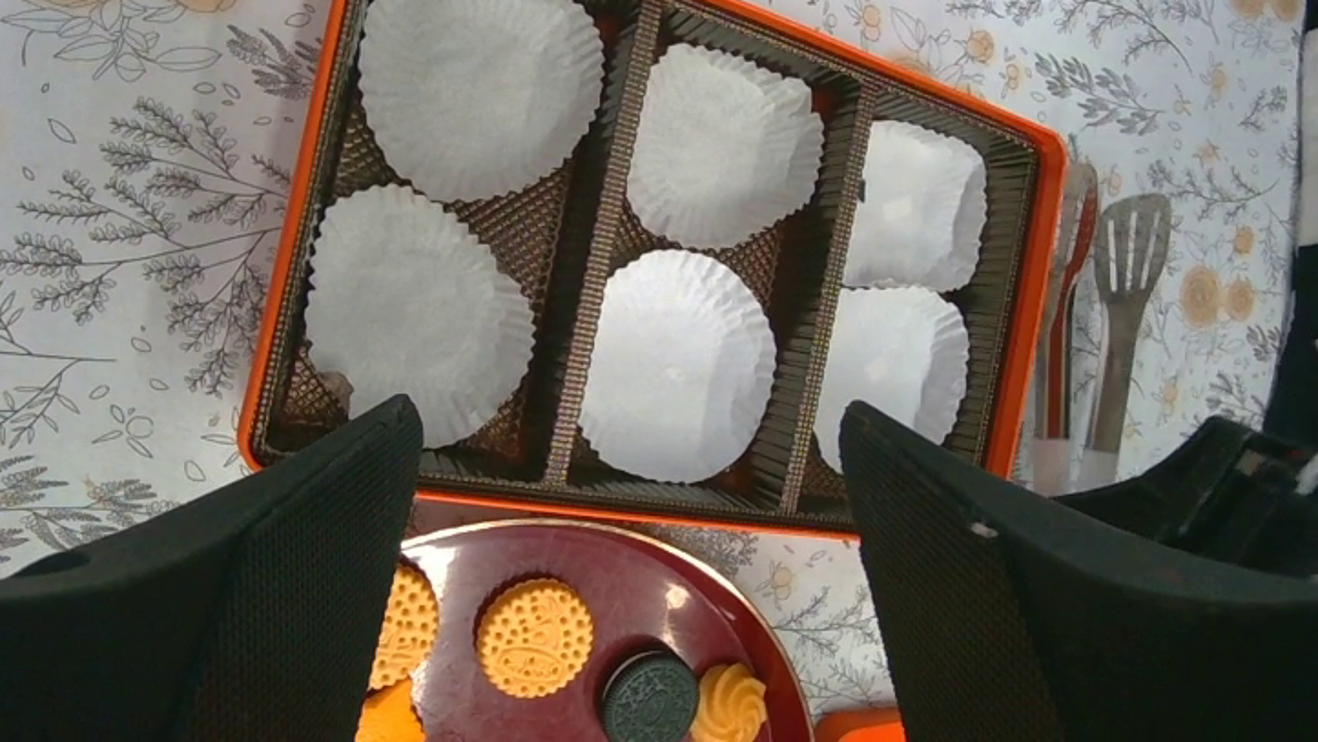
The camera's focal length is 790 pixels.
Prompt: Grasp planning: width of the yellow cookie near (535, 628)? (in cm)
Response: 4.7 cm

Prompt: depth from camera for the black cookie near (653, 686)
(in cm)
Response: 34.1 cm

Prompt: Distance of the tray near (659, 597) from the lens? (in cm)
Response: 35.4 cm

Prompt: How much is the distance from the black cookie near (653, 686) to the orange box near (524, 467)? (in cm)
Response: 12.3 cm

